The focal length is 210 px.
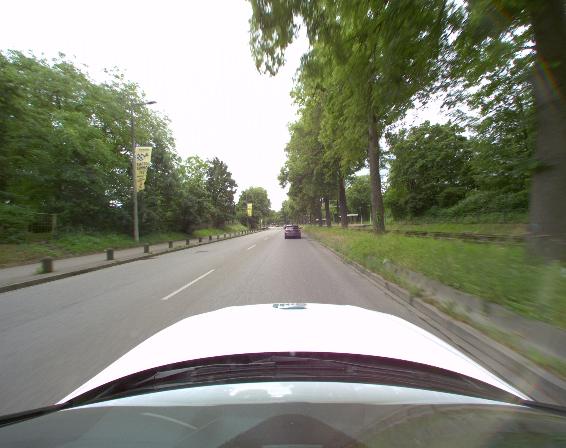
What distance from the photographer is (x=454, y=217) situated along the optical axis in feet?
79.2

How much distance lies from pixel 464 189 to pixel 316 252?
23837 millimetres

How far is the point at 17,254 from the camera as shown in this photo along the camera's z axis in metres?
9.43

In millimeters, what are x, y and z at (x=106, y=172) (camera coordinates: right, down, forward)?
(-13064, -3573, 15365)

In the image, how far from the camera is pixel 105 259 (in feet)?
32.1

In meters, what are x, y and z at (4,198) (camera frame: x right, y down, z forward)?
(-14.35, -1.22, 10.74)

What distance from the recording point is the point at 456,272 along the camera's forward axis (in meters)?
3.78

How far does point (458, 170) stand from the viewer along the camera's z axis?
28.1 m

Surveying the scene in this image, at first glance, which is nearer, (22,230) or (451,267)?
(451,267)

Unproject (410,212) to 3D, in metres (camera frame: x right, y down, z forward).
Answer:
(19.95, -1.64, 34.17)

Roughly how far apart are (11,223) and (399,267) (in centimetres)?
1666

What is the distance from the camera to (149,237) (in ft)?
60.2

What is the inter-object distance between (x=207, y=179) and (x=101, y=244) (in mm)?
30953

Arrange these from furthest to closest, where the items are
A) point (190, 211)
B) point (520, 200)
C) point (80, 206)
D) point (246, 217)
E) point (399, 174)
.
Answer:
1. point (246, 217)
2. point (399, 174)
3. point (190, 211)
4. point (520, 200)
5. point (80, 206)

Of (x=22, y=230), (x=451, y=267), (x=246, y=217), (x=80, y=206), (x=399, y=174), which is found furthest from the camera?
(x=246, y=217)

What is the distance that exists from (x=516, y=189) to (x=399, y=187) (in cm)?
1416

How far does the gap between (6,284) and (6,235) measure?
271 inches

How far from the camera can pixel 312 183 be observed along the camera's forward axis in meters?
18.7

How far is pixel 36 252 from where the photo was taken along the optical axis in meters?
10.1

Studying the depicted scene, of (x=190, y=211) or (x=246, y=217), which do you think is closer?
(x=190, y=211)

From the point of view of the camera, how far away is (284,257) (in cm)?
982

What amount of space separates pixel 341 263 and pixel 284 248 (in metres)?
5.93

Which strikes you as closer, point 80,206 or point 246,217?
point 80,206
